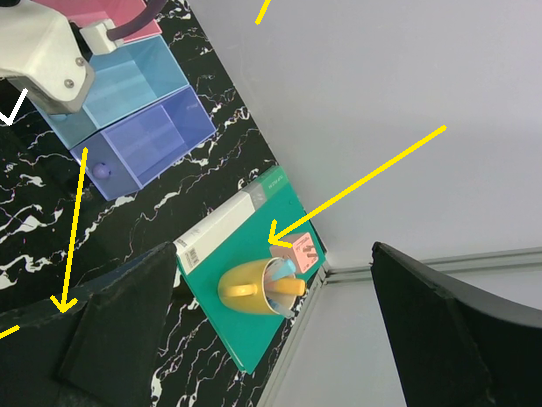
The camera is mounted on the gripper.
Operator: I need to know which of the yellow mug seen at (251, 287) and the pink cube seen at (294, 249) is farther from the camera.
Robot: The pink cube
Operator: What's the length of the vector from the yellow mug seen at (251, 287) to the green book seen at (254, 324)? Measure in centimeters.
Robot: About 14.9 cm
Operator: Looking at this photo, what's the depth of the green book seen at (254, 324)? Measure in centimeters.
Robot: About 57.8 cm
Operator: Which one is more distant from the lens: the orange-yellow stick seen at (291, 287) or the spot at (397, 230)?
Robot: The spot at (397, 230)
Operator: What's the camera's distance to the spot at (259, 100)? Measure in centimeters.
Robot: About 67.6 cm
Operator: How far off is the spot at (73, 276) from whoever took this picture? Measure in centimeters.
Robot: About 38.2 cm
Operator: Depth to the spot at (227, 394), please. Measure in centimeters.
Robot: About 51.1 cm
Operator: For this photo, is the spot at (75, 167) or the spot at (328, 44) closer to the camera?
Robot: The spot at (75, 167)
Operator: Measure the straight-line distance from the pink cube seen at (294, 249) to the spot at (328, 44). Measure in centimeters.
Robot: About 35.1 cm
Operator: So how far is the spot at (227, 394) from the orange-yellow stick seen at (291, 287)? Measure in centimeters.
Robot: About 18.9 cm
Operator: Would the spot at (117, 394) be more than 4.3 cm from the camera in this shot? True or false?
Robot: True
